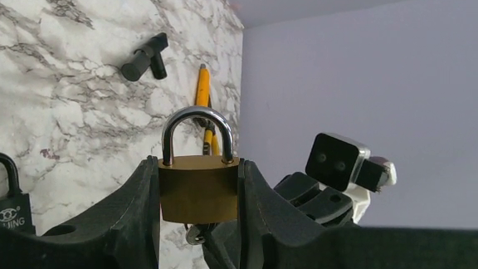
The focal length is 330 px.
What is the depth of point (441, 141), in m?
0.73
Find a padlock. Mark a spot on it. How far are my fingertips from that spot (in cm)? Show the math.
Where the fingertips would meet: at (202, 169), depth ≈ 14.9 cm
Padlock: at (198, 185), depth ≈ 13.7 cm
Forward = object depth - fingertip depth = 13.7 - 14.9 = -1.2 cm
Right of the fingertips ≈ -0.1 cm
Down from the fingertips ≈ 0.5 cm
Total distance = √(forward² + right² + down²) = √((-1.2)² + (-0.1)² + 0.5²) = 1.3 cm
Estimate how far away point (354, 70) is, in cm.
84.6
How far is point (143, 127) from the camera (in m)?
0.50
